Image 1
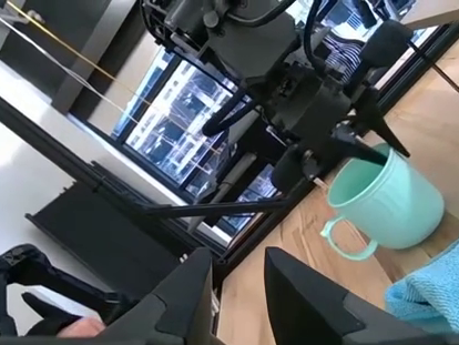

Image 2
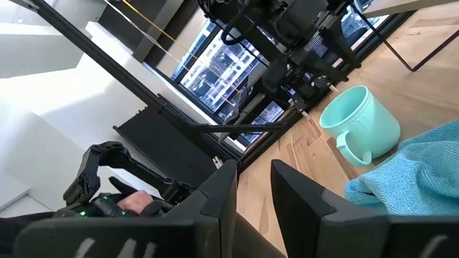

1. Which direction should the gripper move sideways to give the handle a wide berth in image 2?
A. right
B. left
B
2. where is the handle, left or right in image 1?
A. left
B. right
B
